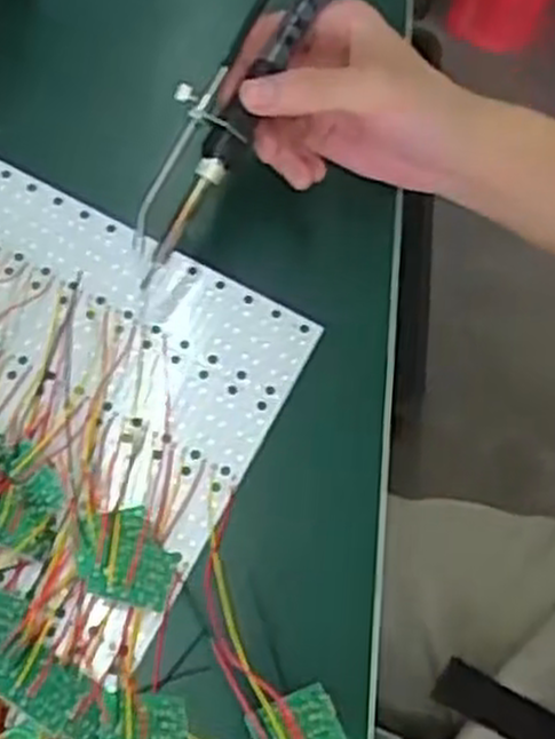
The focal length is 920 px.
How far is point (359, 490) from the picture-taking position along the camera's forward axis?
0.471 meters

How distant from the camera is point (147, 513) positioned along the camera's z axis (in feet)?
1.343

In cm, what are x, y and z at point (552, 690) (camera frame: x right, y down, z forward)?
(15.2, 17.8, 52.2)

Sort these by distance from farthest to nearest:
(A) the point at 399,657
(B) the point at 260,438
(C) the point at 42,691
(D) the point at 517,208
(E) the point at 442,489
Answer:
1. (E) the point at 442,489
2. (A) the point at 399,657
3. (D) the point at 517,208
4. (B) the point at 260,438
5. (C) the point at 42,691

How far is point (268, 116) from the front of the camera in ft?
1.397

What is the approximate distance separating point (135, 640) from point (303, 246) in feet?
0.779

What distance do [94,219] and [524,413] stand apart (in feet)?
2.950

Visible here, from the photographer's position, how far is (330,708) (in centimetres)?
38.8

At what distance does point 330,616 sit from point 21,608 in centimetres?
14.3

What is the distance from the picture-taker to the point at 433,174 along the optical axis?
47.7cm

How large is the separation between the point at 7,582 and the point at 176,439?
0.325ft

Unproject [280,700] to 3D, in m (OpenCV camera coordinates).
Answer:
(0.001, 0.138, 0.384)

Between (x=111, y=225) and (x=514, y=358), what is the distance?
2.820 ft

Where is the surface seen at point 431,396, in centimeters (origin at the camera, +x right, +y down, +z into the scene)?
(20.6, 3.6, 125.1)

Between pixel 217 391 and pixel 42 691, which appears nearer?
pixel 42 691

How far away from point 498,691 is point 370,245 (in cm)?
25.4

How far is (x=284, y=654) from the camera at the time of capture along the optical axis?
0.419 m

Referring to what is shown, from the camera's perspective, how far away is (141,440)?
1.409ft

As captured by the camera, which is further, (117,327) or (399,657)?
(399,657)

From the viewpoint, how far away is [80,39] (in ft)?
1.797

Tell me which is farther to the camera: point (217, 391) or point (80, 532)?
point (217, 391)

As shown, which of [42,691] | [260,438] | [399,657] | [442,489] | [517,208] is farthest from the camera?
[442,489]

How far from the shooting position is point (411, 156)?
0.469 meters
